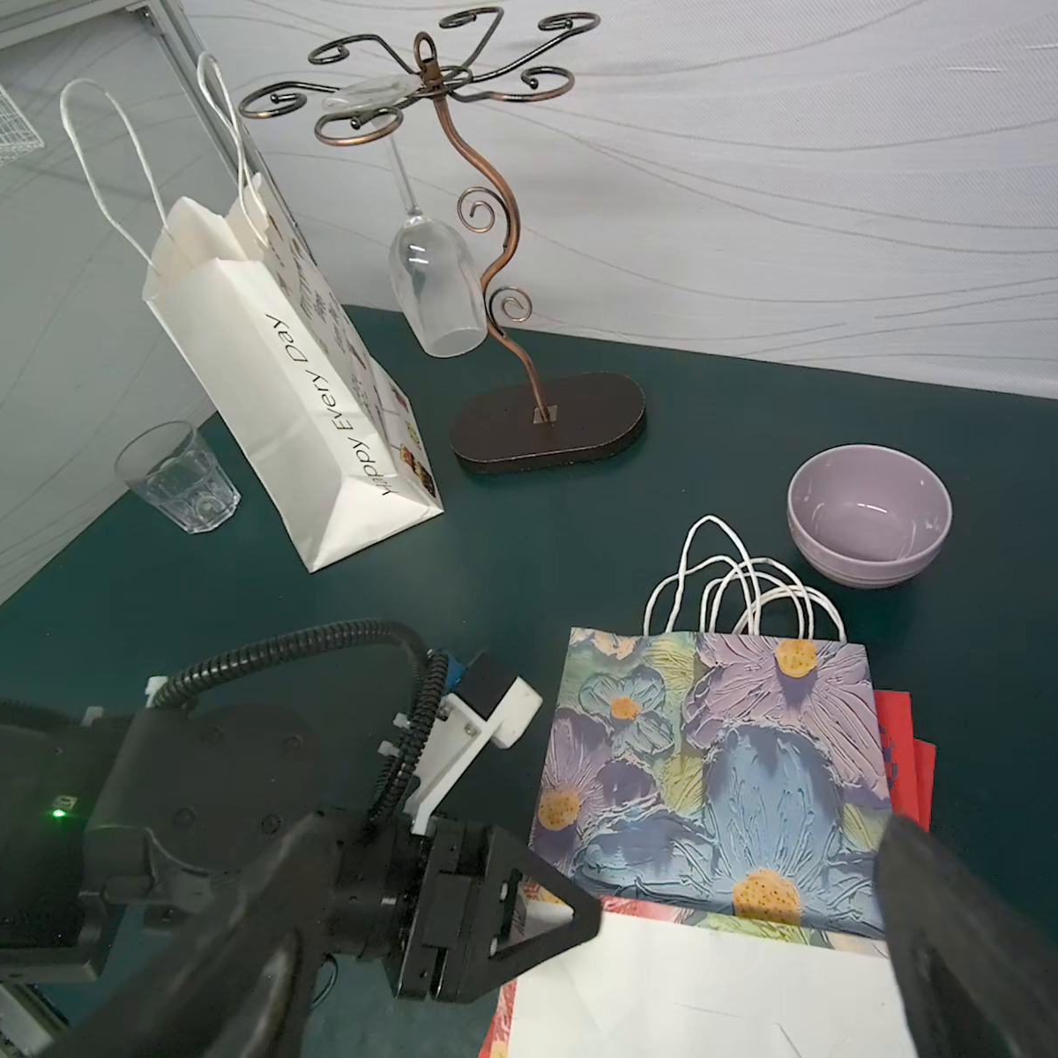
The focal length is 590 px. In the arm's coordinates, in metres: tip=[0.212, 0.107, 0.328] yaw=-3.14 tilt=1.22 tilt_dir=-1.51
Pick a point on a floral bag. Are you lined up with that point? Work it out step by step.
Floral bag: pixel (712, 784)
Spot straight below the gripper: (687, 1033)
Gap right in the image ≈ 0.027 m
Gap up in the image ≈ 0.112 m
Image right, in the arm's axes = (cos(yaw), sin(yaw)) = (cos(-3.14), sin(-3.14)) = (-1.000, -0.002)
Image up, in the arm's axes = (-sin(yaw), cos(yaw)) = (0.002, -1.000)
Move = gap right × image right + gap up × image up = 0.027 × (-1.000, -0.002) + 0.112 × (0.002, -1.000) = (-0.027, -0.112) m
Target = tip + move = (0.212, 0.107) + (-0.027, -0.112) = (0.185, -0.005) m
Length of the move = √((-0.027)² + (-0.112)²) = 0.115 m
Lined up (within 0.02 m)? 0.115 ≥ 0.02, so no
